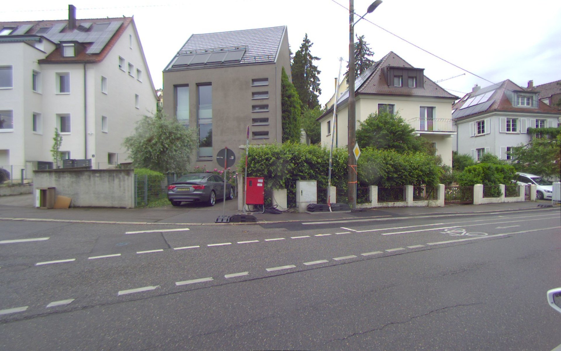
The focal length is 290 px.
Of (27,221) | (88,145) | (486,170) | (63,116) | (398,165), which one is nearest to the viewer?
(27,221)

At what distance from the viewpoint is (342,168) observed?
12818mm

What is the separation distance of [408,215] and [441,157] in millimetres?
17119

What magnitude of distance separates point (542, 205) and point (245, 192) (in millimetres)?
16354

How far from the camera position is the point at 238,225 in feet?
27.5

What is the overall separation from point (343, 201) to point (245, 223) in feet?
18.7

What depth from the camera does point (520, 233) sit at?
316 inches

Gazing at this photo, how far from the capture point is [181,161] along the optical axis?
49.5ft

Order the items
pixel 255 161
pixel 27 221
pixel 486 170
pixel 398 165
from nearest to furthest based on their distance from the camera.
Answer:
pixel 27 221 → pixel 255 161 → pixel 398 165 → pixel 486 170

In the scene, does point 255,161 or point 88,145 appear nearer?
point 255,161

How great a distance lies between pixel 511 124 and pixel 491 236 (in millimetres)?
34366

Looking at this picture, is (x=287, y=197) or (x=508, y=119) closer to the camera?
(x=287, y=197)

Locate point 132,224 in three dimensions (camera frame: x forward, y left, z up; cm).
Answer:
(797, 417, -125)

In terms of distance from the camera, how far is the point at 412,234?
7546 millimetres

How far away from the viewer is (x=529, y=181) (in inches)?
885

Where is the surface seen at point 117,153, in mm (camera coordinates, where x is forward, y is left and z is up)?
(24718, 14200, 2017)

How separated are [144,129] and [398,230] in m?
13.3

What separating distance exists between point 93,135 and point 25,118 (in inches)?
176

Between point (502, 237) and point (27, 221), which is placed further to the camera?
point (27, 221)

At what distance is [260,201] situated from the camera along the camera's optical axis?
10746 millimetres

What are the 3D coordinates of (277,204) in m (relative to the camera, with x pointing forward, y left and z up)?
(11.22, 0.22, -1.01)

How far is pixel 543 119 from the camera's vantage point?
32.6 meters

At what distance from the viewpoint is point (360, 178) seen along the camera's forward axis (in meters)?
13.6
